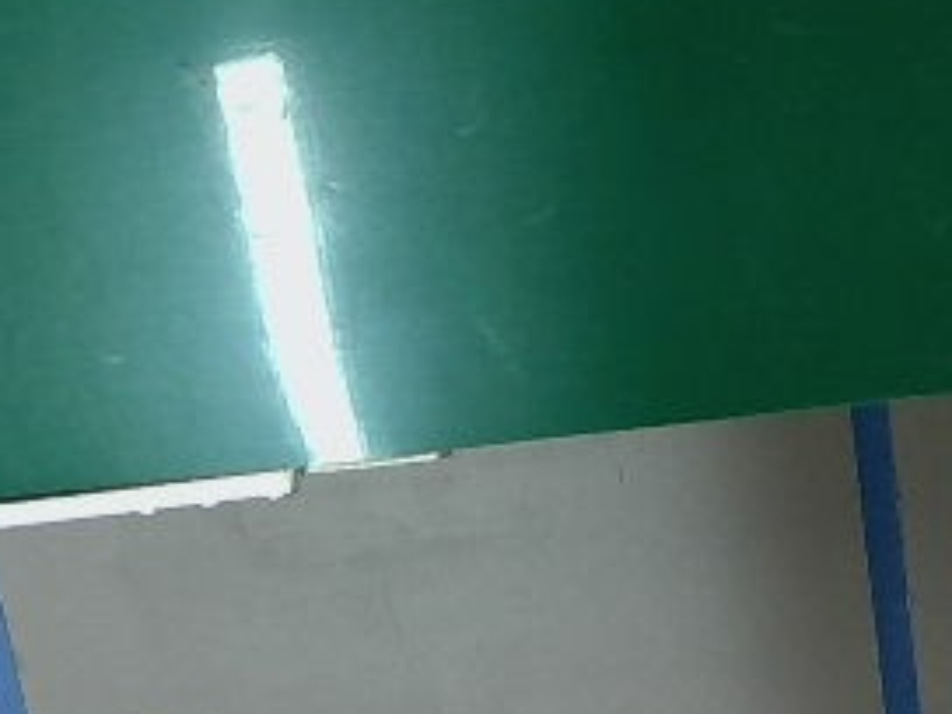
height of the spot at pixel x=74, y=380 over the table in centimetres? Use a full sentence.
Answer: Relative to the table, the height of the spot at pixel x=74, y=380 is 6.9 centimetres.
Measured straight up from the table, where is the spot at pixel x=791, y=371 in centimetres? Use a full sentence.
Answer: Relative to the table, the height of the spot at pixel x=791, y=371 is 6.9 centimetres.
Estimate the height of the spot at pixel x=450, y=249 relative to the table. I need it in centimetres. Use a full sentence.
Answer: Measured up from the table, the spot at pixel x=450, y=249 is at 6.8 centimetres.
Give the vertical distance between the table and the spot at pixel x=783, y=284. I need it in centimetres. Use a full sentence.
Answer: Relative to the table, the height of the spot at pixel x=783, y=284 is 6.8 centimetres.
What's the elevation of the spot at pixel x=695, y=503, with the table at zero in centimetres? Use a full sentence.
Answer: Measured up from the table, the spot at pixel x=695, y=503 is at 0.0 centimetres.
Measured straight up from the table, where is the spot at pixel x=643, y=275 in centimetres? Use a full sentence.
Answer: Measured up from the table, the spot at pixel x=643, y=275 is at 6.8 centimetres.
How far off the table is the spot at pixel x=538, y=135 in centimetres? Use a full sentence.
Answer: Relative to the table, the height of the spot at pixel x=538, y=135 is 6.7 centimetres.
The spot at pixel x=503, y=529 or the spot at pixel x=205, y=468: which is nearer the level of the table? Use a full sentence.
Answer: Of the spot at pixel x=503, y=529 and the spot at pixel x=205, y=468, the spot at pixel x=503, y=529 is lower.
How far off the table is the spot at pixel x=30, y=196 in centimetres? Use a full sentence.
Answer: Relative to the table, the height of the spot at pixel x=30, y=196 is 6.8 centimetres.
